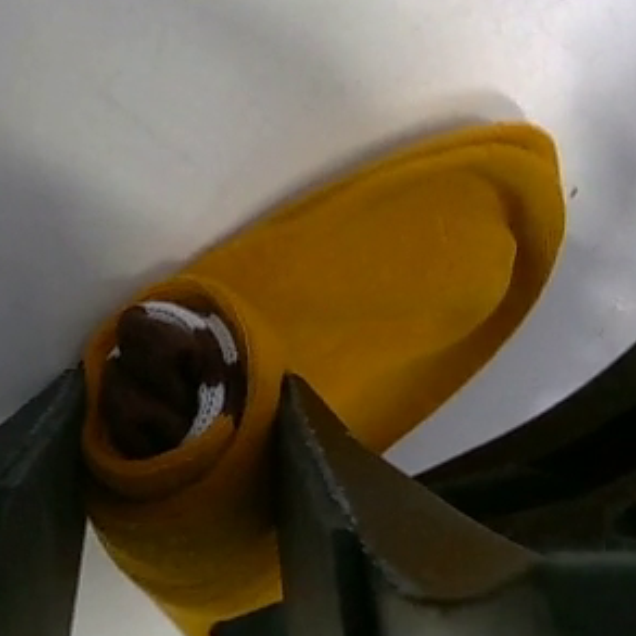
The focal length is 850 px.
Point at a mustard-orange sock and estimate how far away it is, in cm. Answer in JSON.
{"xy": [393, 283], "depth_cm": 16.9}
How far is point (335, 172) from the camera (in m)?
0.16
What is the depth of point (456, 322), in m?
0.19
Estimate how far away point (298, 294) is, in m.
0.16
